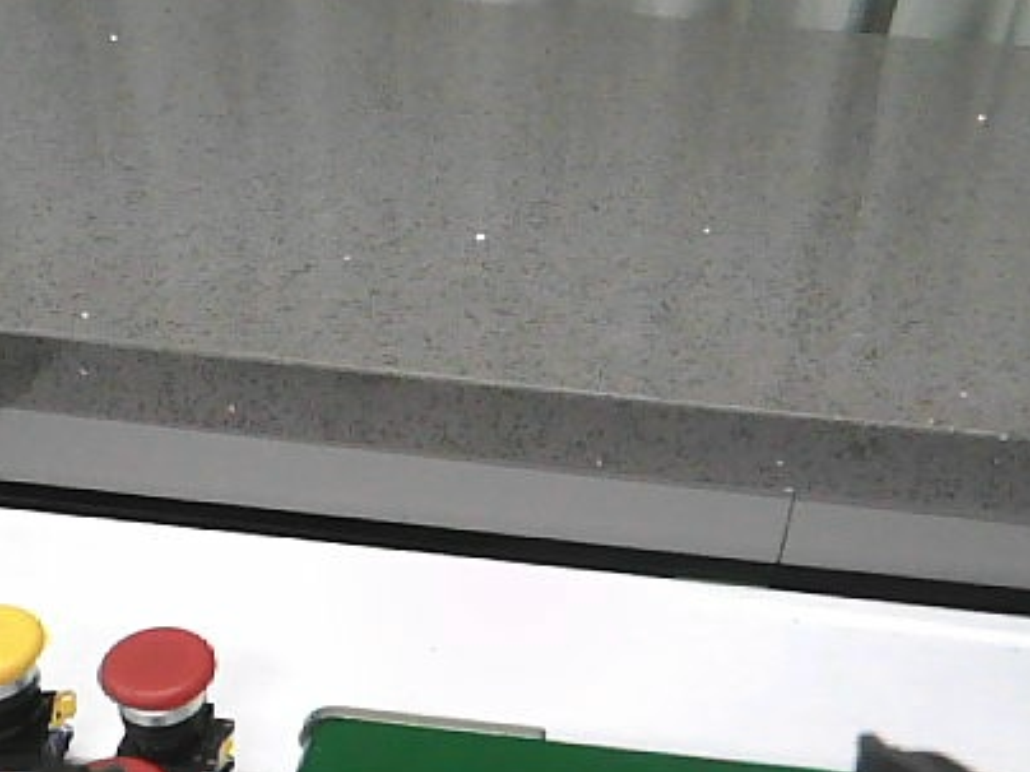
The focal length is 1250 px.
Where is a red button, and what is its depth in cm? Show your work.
Location: (154, 668)
Opposite edges: (100, 668), (215, 668)
Size in pixels = 215 - 100 = 115 px
Real size: about 3.7 cm
Depth = focal length * real size / size in pixels = 1250 * 3.7 / 115 = 40.2 cm
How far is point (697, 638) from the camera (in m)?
0.56
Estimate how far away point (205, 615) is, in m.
0.55
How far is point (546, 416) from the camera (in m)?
0.54
